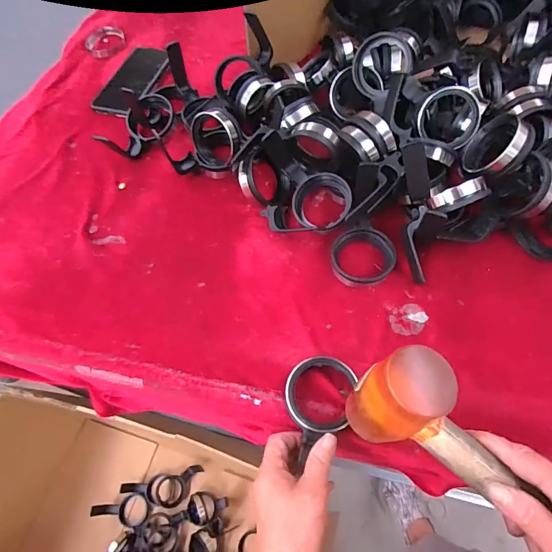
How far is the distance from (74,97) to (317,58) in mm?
403

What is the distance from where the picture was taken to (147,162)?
53.7 centimetres

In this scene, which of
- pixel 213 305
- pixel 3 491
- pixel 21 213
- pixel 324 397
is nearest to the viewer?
pixel 324 397

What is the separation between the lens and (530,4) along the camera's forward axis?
0.61 meters

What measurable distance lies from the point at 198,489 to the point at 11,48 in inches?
69.53

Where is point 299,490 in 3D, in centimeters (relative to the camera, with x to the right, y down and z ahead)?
(1.9, 17.4, 30.4)

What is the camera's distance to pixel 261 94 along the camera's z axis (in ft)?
1.73

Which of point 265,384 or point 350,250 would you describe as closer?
point 265,384

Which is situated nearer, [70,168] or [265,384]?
[265,384]

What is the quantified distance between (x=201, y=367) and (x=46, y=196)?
32.5 centimetres

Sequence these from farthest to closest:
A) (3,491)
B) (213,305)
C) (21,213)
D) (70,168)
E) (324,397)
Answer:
(3,491)
(70,168)
(21,213)
(213,305)
(324,397)

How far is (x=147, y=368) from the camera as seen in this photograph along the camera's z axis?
0.39 meters

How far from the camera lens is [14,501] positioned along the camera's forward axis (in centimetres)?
85.8

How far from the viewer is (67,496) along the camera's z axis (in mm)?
969

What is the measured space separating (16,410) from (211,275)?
687mm

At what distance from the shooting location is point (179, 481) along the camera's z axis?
0.96 metres

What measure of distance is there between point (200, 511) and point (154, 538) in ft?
0.45

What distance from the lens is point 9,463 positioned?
833mm

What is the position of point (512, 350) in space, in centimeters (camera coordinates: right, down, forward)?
(24.5, 7.8, 38.8)

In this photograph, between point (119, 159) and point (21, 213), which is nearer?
point (21, 213)

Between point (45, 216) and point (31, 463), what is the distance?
0.72 m

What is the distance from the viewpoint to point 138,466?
975mm

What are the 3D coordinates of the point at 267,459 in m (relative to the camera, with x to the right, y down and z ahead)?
(-0.008, 0.163, 0.333)
